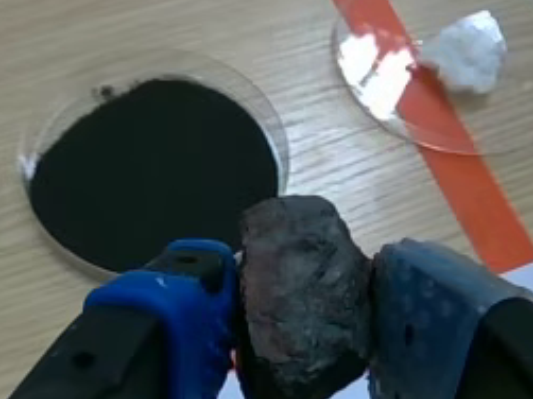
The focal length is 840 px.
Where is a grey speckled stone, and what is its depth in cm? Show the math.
Pixel: (302, 274)
Edge pixels: (245, 308), (370, 308)
Size in the image = 370 - 245 = 125 px
Real size ~ 2.1 cm
Distance = focal length * real size / size in the image = 840 * 2.1 / 125 = 14.1 cm
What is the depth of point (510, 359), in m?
0.104
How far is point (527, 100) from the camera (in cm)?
30.6
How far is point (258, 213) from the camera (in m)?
0.143
